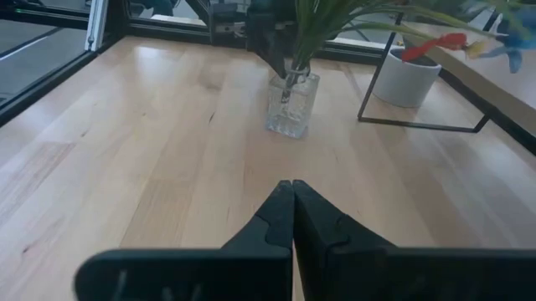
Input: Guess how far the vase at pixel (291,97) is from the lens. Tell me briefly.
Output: The vase at pixel (291,97) is at a depth of 13.6in.
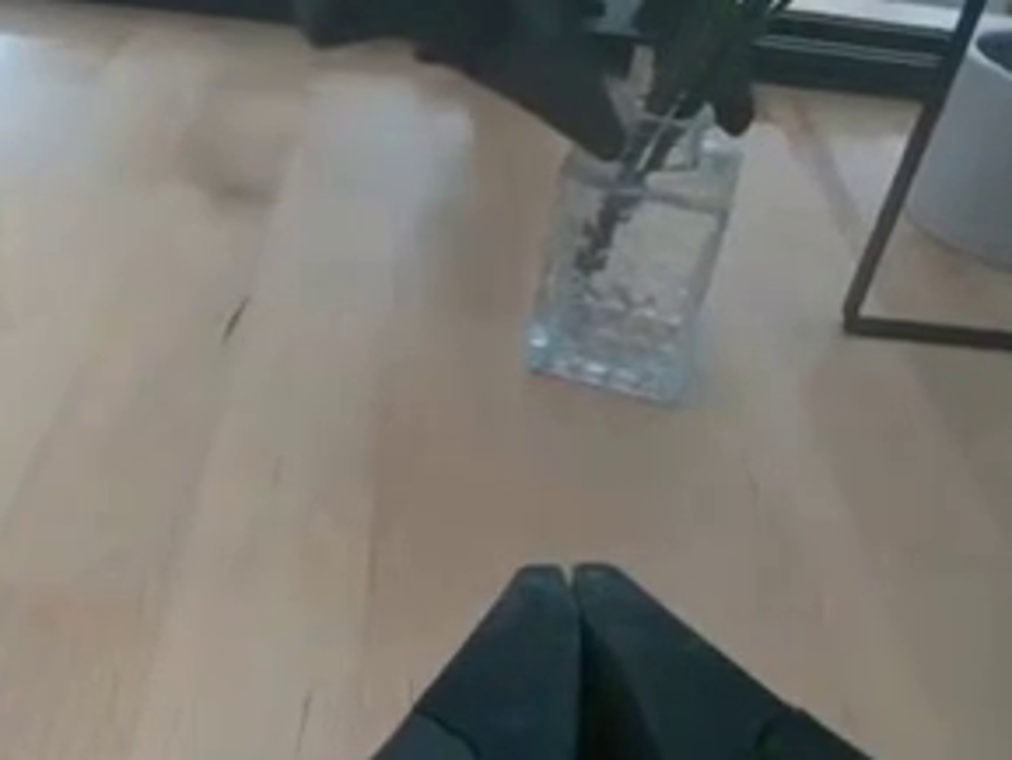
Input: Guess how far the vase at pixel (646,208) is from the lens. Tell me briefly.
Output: The vase at pixel (646,208) is at a depth of 13.8in.
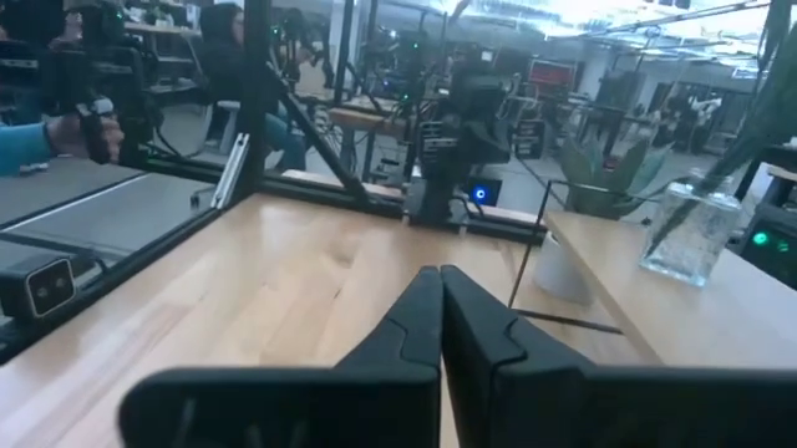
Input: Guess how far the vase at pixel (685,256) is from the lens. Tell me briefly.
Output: The vase at pixel (685,256) is at a depth of 12.9in.
